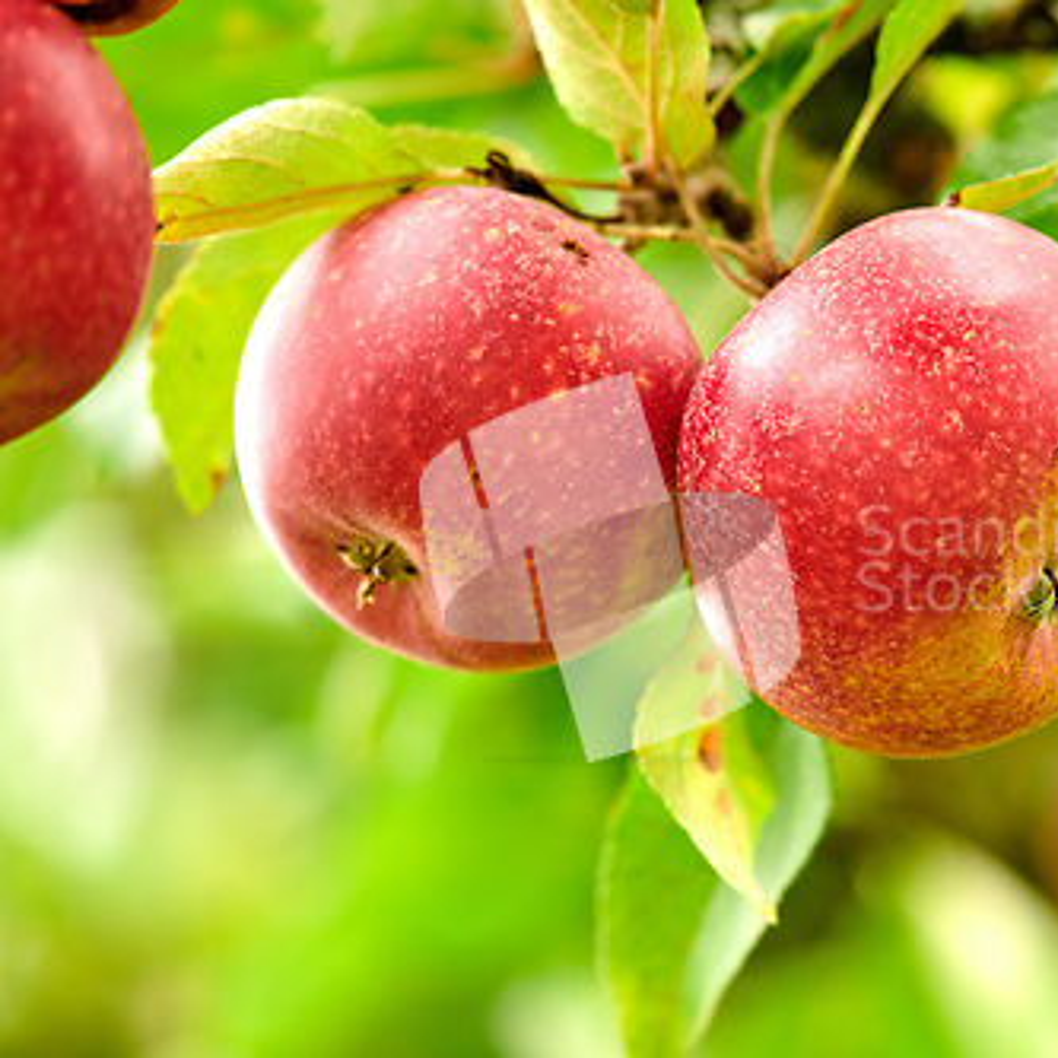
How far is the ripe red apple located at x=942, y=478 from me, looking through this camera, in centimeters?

30.5 centimeters

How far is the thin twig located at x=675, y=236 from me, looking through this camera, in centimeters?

36.4 centimeters

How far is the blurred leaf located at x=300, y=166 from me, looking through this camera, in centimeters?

33.3 centimeters

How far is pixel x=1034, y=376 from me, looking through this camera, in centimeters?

31.0 centimeters

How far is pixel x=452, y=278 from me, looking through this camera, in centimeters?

32.2 centimeters

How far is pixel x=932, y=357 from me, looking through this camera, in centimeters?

31.0 centimeters

